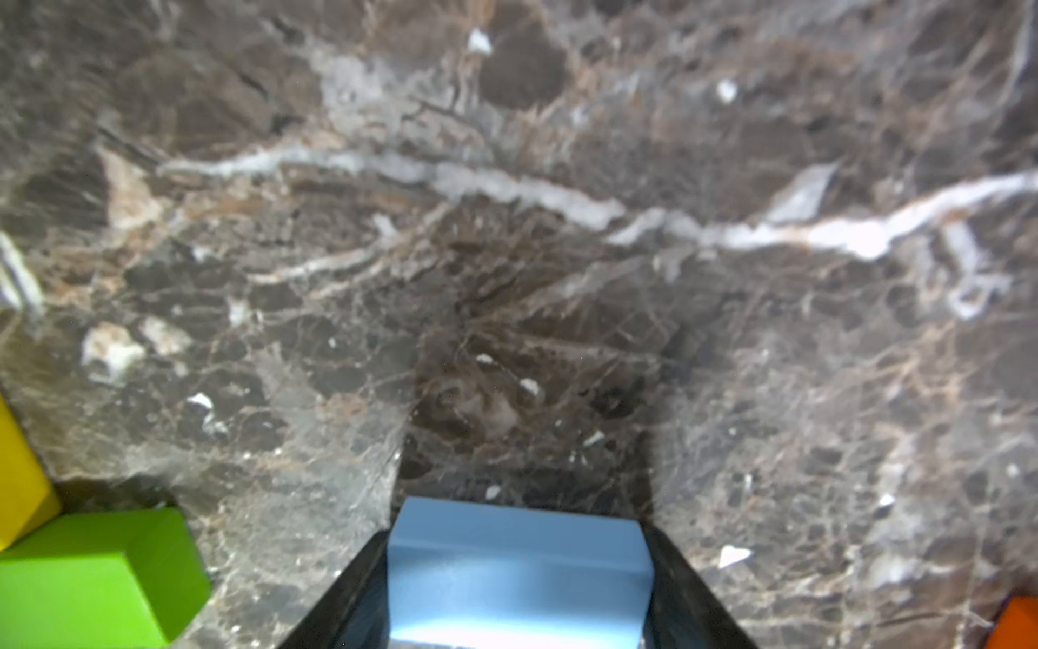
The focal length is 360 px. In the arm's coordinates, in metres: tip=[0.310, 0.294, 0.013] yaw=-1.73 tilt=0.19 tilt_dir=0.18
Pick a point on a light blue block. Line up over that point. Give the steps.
Light blue block: pixel (503, 577)
Going straight down, the gripper lands at: (516, 539)
Error right in the image: about -0.002 m
Error up in the image: about 0.006 m (measured parallel to the ground, though from here the point appears below the landing spot)
Image right, in the arm's axes = (cos(yaw), sin(yaw)) = (cos(-1.73), sin(-1.73)) = (-0.159, -0.987)
Image up, in the arm's axes = (-sin(yaw), cos(yaw)) = (0.987, -0.159)
Move = error right * image right + error up * image up = -0.002 * (-0.159, -0.987) + 0.006 * (0.987, -0.159) = (0.006, 0.001) m
New position = tip + move = (0.310, 0.294) + (0.006, 0.001) = (0.316, 0.295) m
Length of the move = sqrt(0.006^2 + 0.001^2) = 0.006 m
Lined up before the move (within 0.02 m)? 0.006 < 0.02, so yes
